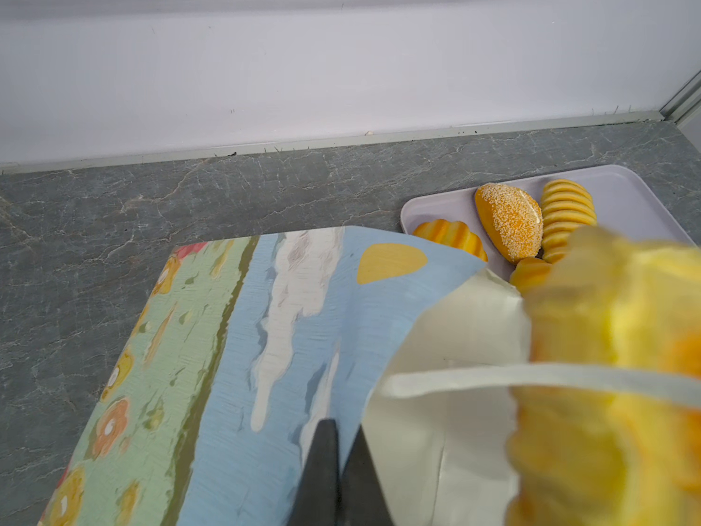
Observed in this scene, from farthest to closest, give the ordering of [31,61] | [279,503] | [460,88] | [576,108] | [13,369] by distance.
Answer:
[576,108] > [460,88] > [31,61] > [13,369] > [279,503]

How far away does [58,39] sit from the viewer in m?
0.334

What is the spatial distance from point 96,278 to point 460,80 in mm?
563

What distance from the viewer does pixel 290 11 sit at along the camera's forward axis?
0.366m

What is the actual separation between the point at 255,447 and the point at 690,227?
65.2 centimetres

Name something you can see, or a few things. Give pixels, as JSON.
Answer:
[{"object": "cord handle", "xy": [583, 377]}]

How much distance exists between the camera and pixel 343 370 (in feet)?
0.324

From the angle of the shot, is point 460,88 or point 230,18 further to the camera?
point 460,88

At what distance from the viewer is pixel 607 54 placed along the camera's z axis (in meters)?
0.507

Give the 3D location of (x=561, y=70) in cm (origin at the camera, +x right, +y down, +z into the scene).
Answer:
(32.8, -28.2, 51.2)

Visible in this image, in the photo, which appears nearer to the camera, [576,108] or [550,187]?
[550,187]

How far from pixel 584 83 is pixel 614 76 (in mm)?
50

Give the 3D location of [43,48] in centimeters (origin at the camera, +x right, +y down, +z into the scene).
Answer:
(-35.3, -23.0, 33.8)

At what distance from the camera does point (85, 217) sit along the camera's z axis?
40.1cm

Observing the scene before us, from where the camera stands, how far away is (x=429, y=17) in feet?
1.331

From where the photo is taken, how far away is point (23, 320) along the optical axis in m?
0.339

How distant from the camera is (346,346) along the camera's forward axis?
0.346ft

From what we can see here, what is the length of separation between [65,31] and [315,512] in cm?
50.2
